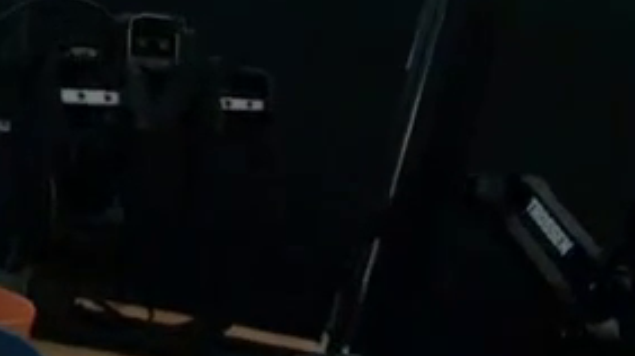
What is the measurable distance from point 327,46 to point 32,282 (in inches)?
37.40

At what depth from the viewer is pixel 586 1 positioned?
170.6 centimetres

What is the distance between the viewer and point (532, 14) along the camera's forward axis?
1.665m

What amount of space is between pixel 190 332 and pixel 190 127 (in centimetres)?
31.8

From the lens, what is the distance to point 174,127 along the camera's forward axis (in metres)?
0.548

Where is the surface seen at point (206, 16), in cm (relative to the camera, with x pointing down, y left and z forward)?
(-30.7, 21.9, 143.7)

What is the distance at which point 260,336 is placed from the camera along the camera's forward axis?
0.898 metres

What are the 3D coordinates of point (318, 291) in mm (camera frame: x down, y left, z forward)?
(247, 1, 1567)

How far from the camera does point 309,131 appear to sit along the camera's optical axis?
152.5 centimetres

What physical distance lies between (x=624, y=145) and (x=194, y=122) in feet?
4.768

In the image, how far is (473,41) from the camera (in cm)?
78.1

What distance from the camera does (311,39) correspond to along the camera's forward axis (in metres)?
1.509

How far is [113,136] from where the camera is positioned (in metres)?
0.548

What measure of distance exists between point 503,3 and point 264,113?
0.312m

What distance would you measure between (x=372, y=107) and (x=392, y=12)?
0.194 m

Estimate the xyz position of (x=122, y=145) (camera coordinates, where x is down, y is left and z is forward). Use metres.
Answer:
(-0.025, 0.153, 0.564)

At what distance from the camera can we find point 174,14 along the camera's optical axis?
141.8 centimetres
